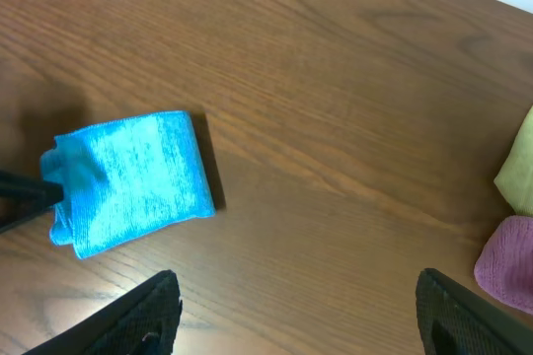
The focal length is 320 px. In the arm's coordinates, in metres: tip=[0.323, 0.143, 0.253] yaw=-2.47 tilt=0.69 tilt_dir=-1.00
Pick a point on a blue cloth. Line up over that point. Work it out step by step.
Blue cloth: at (123, 164)
Spot straight below the gripper: (275, 270)
Error right in the image ≈ -0.153 m
Error up in the image ≈ 0.103 m
Image right, in the arm's axes = (cos(yaw), sin(yaw)) = (cos(-2.47), sin(-2.47)) = (-0.783, -0.622)
Image up, in the arm's axes = (-sin(yaw), cos(yaw)) = (0.622, -0.783)
Move = error right * image right + error up * image up = -0.153 * (-0.783, -0.622) + 0.103 * (0.622, -0.783) = (0.184, 0.015) m
Goal = tip + move = (0.323, 0.143) + (0.184, 0.015) = (0.507, 0.158) m
Length of the move = sqrt(0.184^2 + 0.015^2) = 0.185 m
Lined up to begin with (within 0.02 m)? 0.185 >= 0.02, so no
